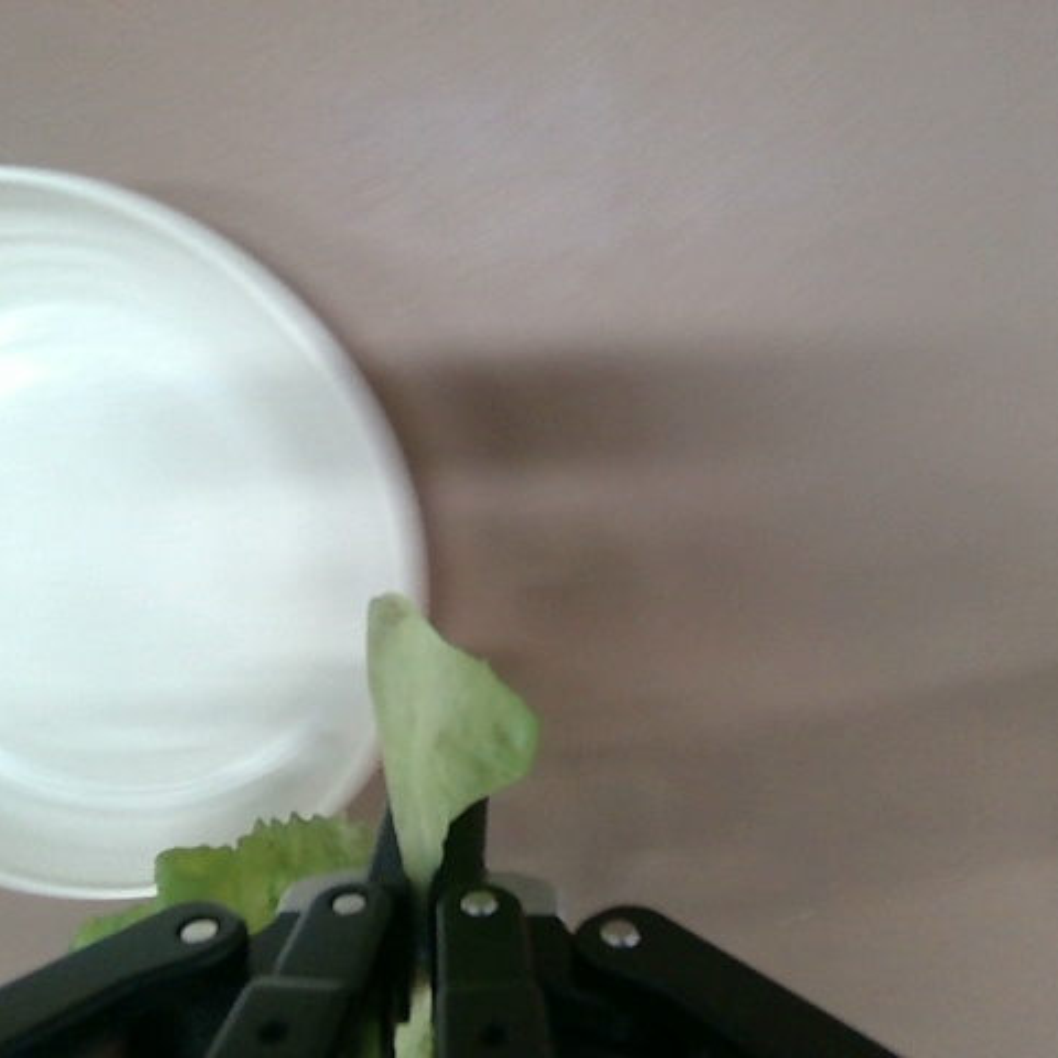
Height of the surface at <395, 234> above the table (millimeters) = 0
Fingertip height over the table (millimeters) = 86
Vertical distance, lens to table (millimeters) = 226
